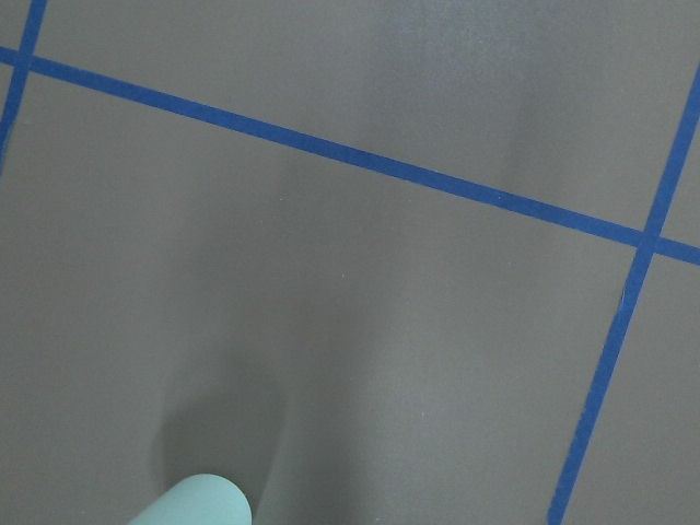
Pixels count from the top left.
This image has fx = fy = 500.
In this image, the depth of pixel (59, 95) is roughly 12.5 in.
Taking depth into account, pixel (359, 275) and pixel (336, 231) are 1.2 in apart.
Along the camera's viewing axis, pixel (641, 47) is 11.7 in out.
Seen from the camera, pixel (336, 231) lies at a depth of 12.3 in.
The camera is separated from pixel (359, 275) by 12.3 in.
The straight-line distance between pixel (56, 103) and pixel (536, 152) is 11.8 in.
